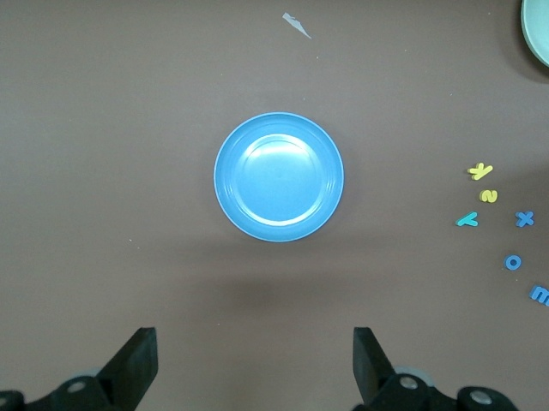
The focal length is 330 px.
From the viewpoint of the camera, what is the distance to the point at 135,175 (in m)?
0.528

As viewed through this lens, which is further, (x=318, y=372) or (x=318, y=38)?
(x=318, y=372)

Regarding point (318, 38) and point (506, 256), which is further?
point (506, 256)

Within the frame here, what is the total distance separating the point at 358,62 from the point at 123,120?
37.7 centimetres

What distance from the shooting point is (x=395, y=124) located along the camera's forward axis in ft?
1.711

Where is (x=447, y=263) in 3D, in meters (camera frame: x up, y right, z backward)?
(-0.090, 0.283, -0.550)

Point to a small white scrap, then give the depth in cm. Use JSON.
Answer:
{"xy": [297, 26], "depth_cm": 50.2}

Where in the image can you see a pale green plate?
(539, 30)

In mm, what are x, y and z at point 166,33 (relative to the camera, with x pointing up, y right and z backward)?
(268, -168, -502)

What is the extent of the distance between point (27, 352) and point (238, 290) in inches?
14.94

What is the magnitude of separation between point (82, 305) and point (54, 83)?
1.181 ft

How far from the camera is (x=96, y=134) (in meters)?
0.520

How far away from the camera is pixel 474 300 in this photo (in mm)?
558

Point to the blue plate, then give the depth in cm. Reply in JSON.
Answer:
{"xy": [279, 175], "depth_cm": 52.2}

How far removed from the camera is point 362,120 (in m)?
0.520

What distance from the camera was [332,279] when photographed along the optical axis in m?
0.552

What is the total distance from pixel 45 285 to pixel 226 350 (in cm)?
32.0

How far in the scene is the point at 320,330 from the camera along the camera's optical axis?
0.562 m

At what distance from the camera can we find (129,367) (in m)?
0.122

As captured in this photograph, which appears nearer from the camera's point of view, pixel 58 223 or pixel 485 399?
pixel 485 399
